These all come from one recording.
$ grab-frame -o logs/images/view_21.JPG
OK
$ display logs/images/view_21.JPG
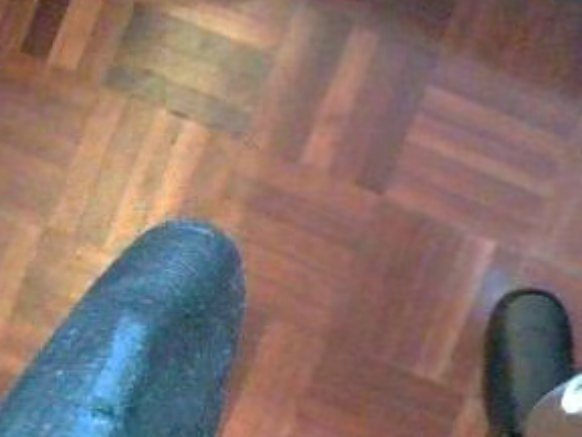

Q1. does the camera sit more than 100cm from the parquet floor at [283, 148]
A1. No.

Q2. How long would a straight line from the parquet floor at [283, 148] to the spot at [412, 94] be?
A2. 11.7cm.

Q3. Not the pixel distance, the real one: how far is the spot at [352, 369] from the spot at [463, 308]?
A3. 10.5cm.

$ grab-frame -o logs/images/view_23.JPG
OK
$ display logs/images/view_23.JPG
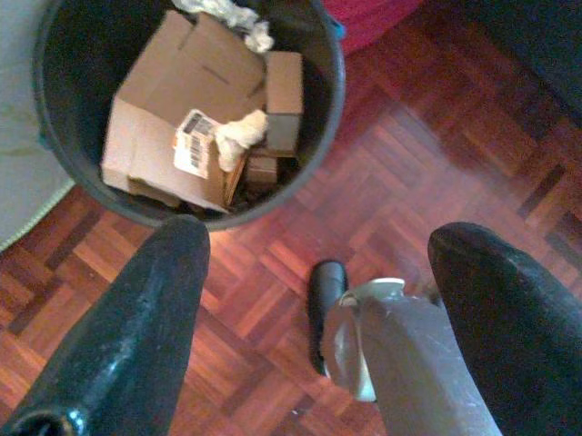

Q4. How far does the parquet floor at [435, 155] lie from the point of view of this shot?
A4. 65.7cm.

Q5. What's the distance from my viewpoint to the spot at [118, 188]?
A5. 38.1cm.

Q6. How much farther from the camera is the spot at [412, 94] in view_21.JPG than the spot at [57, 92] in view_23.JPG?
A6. 33.2cm.

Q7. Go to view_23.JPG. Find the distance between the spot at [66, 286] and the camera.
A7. 60.8cm.

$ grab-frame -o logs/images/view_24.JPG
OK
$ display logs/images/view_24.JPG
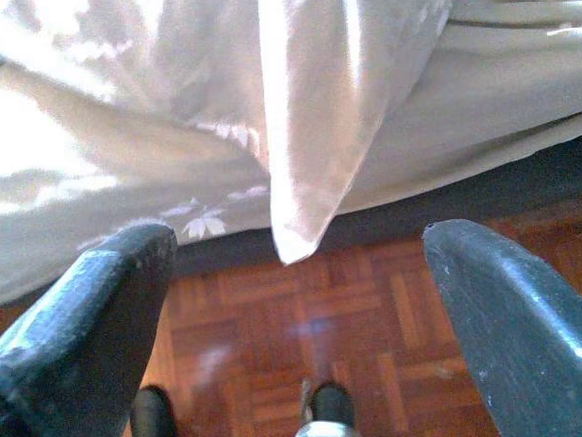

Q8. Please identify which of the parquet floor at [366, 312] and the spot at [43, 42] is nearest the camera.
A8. The spot at [43, 42].

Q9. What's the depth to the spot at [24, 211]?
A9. 32.1cm.

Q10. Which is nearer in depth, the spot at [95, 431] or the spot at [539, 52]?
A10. The spot at [95, 431].

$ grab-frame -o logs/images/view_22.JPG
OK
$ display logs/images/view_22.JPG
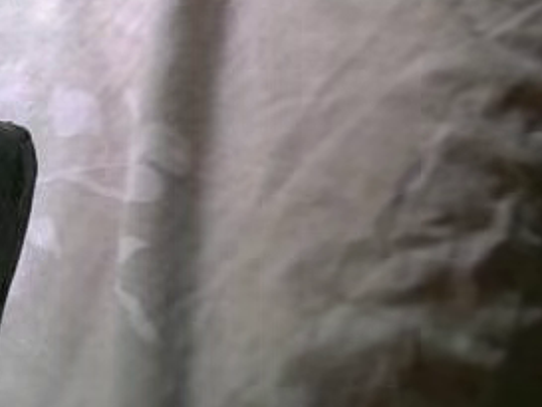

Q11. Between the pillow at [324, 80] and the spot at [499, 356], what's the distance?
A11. 10.0cm.

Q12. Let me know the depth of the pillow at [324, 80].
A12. 25.8cm.

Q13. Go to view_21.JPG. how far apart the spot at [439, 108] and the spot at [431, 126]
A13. 1.7cm.

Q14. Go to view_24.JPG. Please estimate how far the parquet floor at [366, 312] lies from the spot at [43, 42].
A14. 61.3cm.

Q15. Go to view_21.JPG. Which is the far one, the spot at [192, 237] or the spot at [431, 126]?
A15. The spot at [431, 126].

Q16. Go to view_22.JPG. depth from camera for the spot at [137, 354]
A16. 20.9cm.

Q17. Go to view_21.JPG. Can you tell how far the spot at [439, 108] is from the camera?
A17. 66.4cm.

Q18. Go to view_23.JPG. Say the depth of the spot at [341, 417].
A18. 62.0cm.

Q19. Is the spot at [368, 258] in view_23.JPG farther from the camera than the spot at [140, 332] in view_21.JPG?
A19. Yes.

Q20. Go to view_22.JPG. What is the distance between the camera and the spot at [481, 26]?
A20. 25.9cm.

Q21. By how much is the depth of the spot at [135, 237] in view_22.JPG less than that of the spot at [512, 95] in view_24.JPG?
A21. 9.1cm.

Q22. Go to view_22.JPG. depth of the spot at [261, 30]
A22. 27.8cm.

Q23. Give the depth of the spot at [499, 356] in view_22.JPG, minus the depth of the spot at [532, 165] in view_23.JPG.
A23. -45.4cm.

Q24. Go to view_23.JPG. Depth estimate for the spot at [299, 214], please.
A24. 62.8cm.

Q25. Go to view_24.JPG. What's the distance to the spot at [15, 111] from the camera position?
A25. 30.0cm.

